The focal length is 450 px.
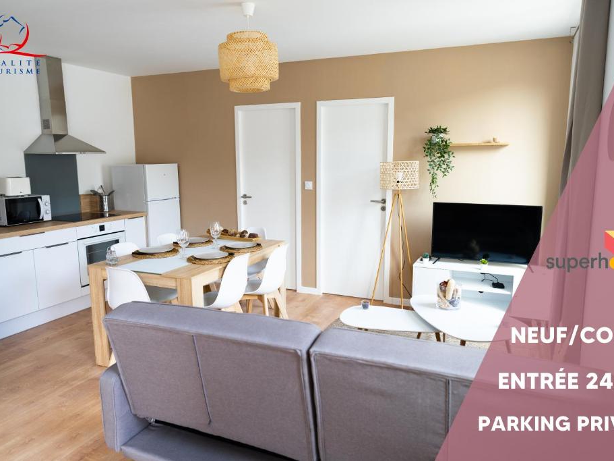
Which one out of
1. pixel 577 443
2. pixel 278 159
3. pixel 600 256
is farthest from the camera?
pixel 278 159

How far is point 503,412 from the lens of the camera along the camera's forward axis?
128cm

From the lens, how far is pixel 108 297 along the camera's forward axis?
3156mm

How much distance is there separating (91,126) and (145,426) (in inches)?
170

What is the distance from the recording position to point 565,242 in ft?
8.63

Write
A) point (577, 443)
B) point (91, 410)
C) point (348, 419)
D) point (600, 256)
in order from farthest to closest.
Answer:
point (91, 410)
point (600, 256)
point (348, 419)
point (577, 443)

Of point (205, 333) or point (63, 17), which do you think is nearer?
point (205, 333)

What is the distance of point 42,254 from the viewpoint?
164 inches

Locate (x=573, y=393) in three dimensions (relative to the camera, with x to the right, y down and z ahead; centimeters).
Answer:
(74, 45, 124)

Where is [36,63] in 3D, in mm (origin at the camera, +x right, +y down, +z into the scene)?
(-2772, -1704, 4628)

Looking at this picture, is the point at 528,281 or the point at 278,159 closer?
the point at 528,281

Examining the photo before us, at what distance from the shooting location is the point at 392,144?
4.58 metres

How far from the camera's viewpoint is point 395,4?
10.2 ft

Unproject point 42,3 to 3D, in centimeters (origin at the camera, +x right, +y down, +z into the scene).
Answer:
(-179, -154, 306)

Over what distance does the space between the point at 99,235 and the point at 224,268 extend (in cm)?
214

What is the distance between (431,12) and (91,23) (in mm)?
2608

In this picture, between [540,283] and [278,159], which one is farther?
[278,159]

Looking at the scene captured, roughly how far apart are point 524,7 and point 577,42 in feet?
2.31

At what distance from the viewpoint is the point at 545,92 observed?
399 cm

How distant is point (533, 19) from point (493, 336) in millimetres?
2421

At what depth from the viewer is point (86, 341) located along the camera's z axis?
12.7 feet

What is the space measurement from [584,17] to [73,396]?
378cm

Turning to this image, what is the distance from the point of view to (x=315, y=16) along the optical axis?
337 cm
